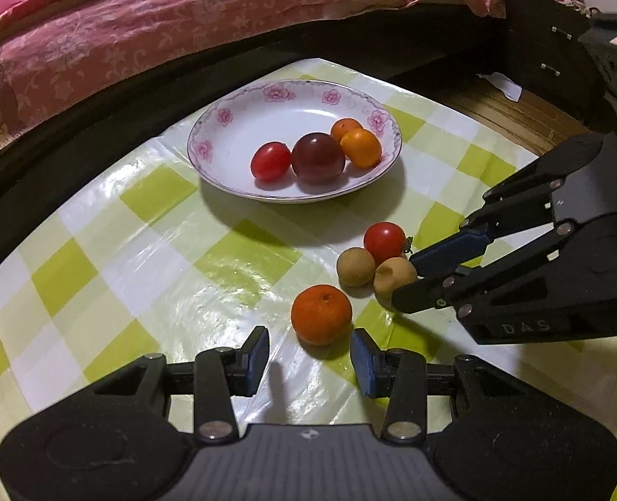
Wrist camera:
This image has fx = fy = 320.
**Estimate the true distance between the small table at (x=156, y=263) and the dark plum at (x=319, y=157). Answer in centimetres. Answer in a sentence.**
In the real scene, the small table at (x=156, y=263) and the dark plum at (x=319, y=157) are separated by 14.3 centimeters, point to point.

**nearer the camera? the dark cabinet at (x=547, y=48) or the spot at pixel (x=323, y=155)
Answer in a sentence.**
The dark cabinet at (x=547, y=48) and the spot at pixel (x=323, y=155) differ in depth, and the closer of them is the spot at pixel (x=323, y=155).

**Order the spot at pixel (x=218, y=235) and the mandarin at (x=321, y=313) by distance to the camera: which is closest? Answer in a sentence.**
Comparing how far the spot at pixel (x=218, y=235) and the mandarin at (x=321, y=313) are from the camera, the nearer is the mandarin at (x=321, y=313).

**Please tell me the depth of the dark plum at (x=319, y=157) as seen from the camera. Answer in centimetres. Answer in a sentence.**
From where the picture was taken, the dark plum at (x=319, y=157) is about 23.1 centimeters away.

**Range to the pink floral quilt at (x=135, y=26)? Answer in centimetres. Answer in a sentence.**
As far as I can tell, the pink floral quilt at (x=135, y=26) is 22.8 centimeters from the camera.

**Which sits in front relative to the camera, the spot at pixel (x=524, y=45) or the white floral plate at (x=237, y=102)? Answer in a sentence.**
From the camera's viewpoint, the closer of the spot at pixel (x=524, y=45) and the white floral plate at (x=237, y=102) is the white floral plate at (x=237, y=102).

